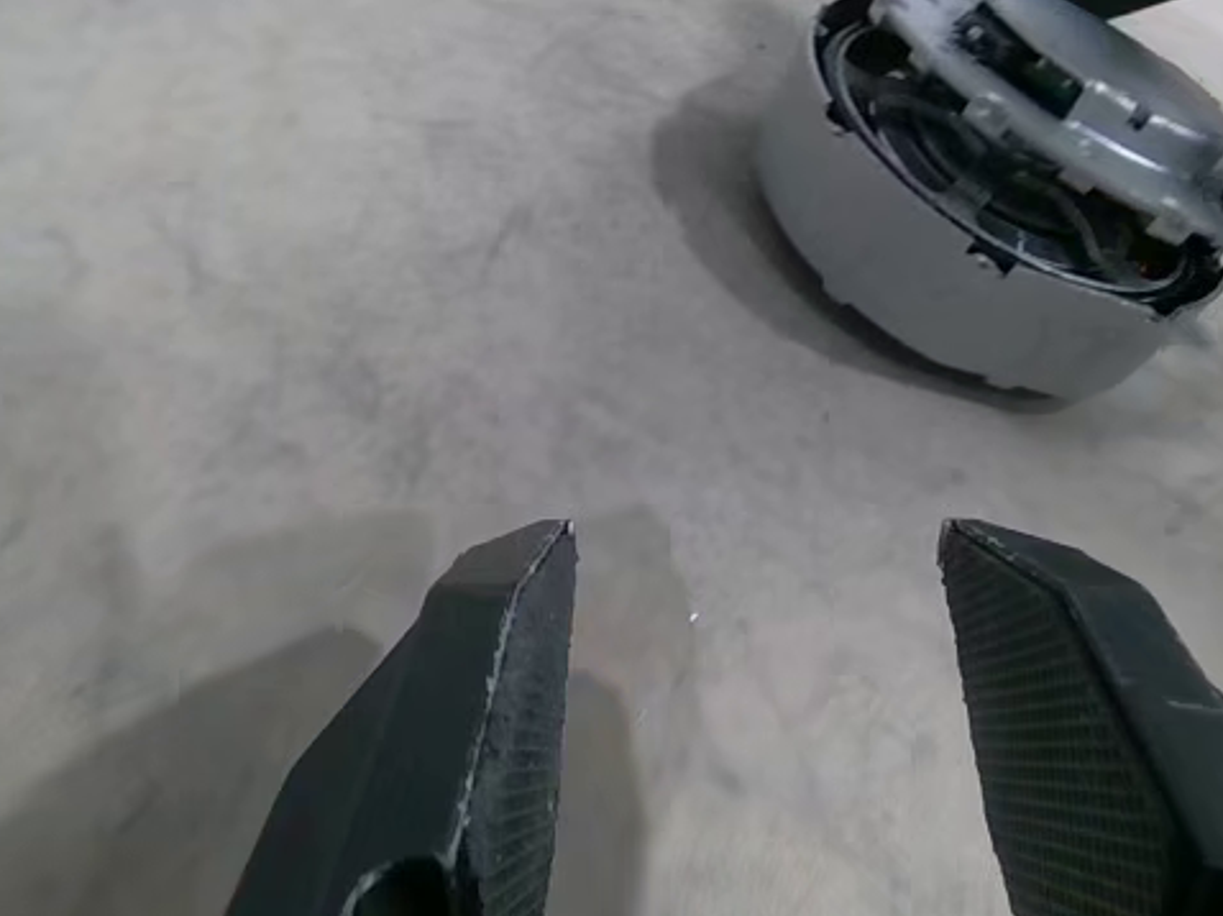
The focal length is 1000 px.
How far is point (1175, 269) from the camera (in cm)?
18.5
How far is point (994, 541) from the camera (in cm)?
9.9
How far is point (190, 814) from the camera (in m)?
0.098
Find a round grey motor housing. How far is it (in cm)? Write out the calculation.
Location: (996, 175)
Opposite edges: (797, 53), (1200, 306)
Apparent size = √((1200 - 797)² + (306 - 53)²) = 476 px
Physical size ≈ 8.8 cm
Distance from the camera = focal length × physical size / apparent size = 1000 × 8.8 / 476 = 18.5 cm
